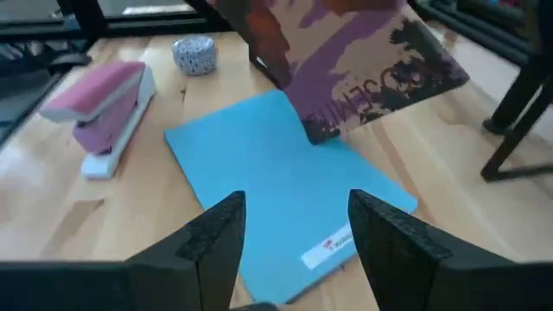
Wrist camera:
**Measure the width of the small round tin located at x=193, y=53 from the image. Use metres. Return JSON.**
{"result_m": 0.059}

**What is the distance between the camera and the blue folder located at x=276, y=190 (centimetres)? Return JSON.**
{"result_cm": 25.3}

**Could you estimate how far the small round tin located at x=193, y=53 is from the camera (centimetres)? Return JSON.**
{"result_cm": 37.9}

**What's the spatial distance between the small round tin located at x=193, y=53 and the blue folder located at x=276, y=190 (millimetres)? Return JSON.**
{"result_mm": 240}

